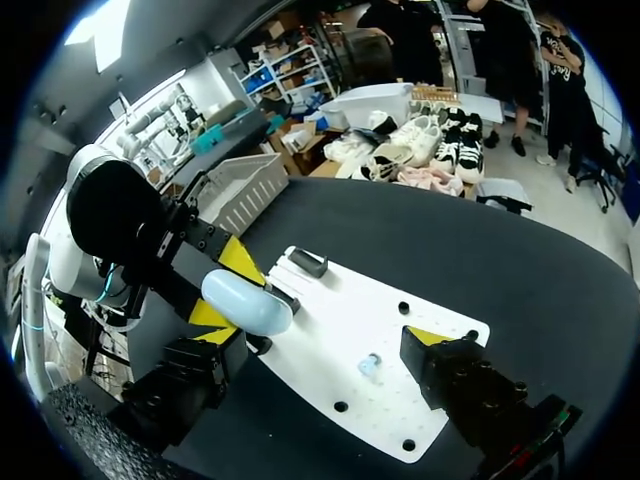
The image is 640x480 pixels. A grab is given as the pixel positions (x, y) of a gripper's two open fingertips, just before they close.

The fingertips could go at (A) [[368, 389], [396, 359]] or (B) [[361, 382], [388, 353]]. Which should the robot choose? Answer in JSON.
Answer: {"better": "B", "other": "slips"}

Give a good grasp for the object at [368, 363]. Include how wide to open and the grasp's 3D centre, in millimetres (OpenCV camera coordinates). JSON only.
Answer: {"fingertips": [[353, 354], [390, 373]], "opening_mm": 43, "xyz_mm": [46, 110, 181]}

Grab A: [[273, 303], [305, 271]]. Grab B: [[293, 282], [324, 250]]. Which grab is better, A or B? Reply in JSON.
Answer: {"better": "B", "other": "finger_hits_object"}

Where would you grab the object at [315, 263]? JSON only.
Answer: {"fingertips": [[303, 280], [321, 255]]}

